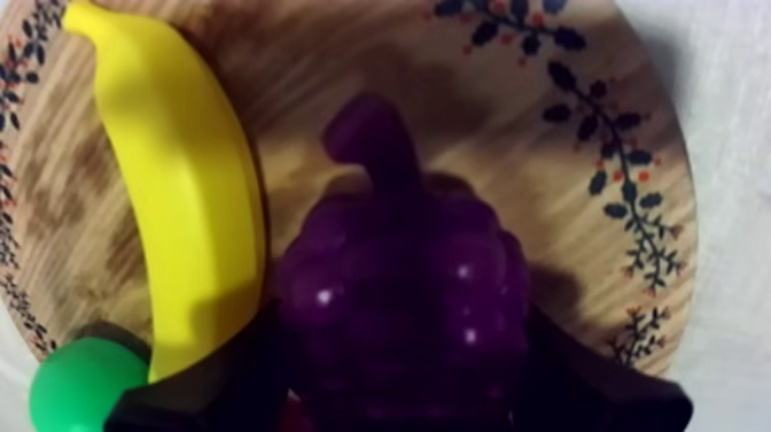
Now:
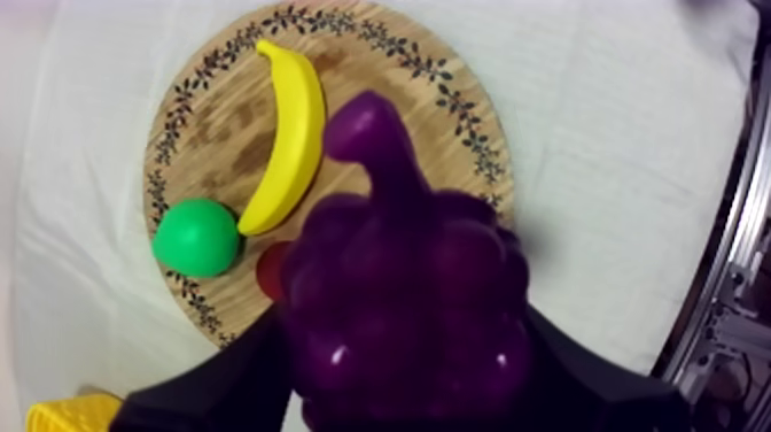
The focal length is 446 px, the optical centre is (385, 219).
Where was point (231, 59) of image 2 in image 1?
[37, 58]
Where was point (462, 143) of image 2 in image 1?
[606, 211]
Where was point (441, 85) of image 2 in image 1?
[557, 66]
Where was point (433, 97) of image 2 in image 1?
[537, 98]
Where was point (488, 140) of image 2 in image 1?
[661, 204]
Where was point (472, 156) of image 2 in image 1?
[623, 240]
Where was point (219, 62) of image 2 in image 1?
[22, 70]
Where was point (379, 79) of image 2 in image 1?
[380, 54]
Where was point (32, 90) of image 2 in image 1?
out of view
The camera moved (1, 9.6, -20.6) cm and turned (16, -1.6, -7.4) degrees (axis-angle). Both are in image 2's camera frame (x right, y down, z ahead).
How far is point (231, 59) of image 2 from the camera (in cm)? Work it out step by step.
Match in image 1: (37, 58)
Lens distortion: too large to triangulate
Depth by eye ≈ 34.6 cm
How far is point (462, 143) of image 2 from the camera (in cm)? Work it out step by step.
Match in image 1: (606, 211)
Lens distortion: too large to triangulate
Depth by eye ≈ 32.1 cm
